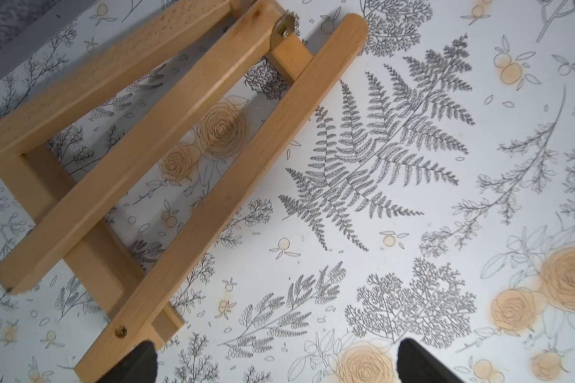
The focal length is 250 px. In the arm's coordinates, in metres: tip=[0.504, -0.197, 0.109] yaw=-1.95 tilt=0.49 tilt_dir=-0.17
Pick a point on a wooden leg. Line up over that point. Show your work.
Wooden leg: pixel (143, 305)
Going straight down, the gripper lands at: (287, 284)
Offset right in the image ≈ -0.089 m
Offset up in the image ≈ -0.006 m
Image right, in the arm's axes = (cos(yaw), sin(yaw)) = (cos(-1.95), sin(-1.95)) = (-0.370, -0.929)
Image up, in the arm's axes = (-sin(yaw), cos(yaw)) = (0.929, -0.370)
Move = offset right × image right + offset up × image up = -0.089 × (-0.370, -0.929) + (-0.006) × (0.929, -0.370) = (0.027, 0.085) m
Goal = tip + move = (0.504, -0.197) + (0.027, 0.085) = (0.531, -0.112) m
Distance to move = √(0.027² + 0.085²) = 0.089 m
Already lined up (within 0.02 m)? 0.089 ≥ 0.02, so no
